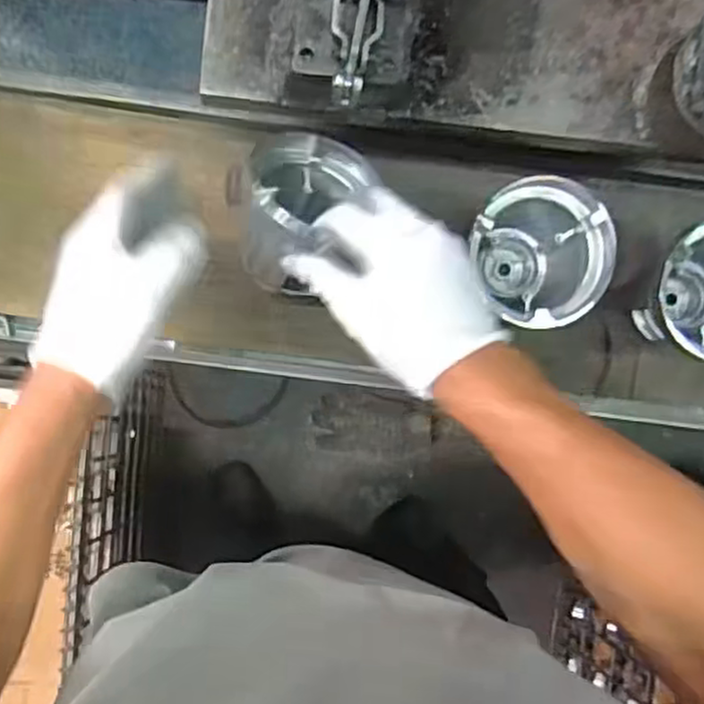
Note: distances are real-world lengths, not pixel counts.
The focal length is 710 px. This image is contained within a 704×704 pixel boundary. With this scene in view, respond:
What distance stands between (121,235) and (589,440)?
273 mm

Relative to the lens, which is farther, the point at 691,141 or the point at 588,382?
the point at 588,382

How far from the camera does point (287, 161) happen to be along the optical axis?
1.601 feet

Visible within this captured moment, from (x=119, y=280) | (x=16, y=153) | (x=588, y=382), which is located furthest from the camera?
(x=588, y=382)

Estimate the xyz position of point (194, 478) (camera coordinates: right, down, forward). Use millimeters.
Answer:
(-295, 241, 1283)

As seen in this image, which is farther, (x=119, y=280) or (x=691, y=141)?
(x=691, y=141)

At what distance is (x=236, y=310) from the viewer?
557mm

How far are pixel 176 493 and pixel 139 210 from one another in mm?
948

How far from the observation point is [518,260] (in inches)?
22.05

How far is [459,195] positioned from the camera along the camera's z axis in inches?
22.57

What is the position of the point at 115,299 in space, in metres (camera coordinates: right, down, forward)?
(-0.130, -0.027, 0.384)

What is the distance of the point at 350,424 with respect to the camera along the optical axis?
4.406ft

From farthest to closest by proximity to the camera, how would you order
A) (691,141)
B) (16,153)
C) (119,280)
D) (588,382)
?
(588,382)
(16,153)
(691,141)
(119,280)

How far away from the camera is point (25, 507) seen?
35.5cm

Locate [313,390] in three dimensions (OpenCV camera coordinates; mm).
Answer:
(-78, 79, 1339)

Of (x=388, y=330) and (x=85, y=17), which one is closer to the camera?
(x=388, y=330)

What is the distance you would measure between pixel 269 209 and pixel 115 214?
0.295 feet

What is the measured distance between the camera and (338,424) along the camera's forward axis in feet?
4.40

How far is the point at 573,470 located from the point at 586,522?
3.0cm

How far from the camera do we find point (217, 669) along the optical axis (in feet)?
0.95

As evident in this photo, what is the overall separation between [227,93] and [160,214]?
0.08 meters

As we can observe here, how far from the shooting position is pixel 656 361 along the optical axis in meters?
0.58
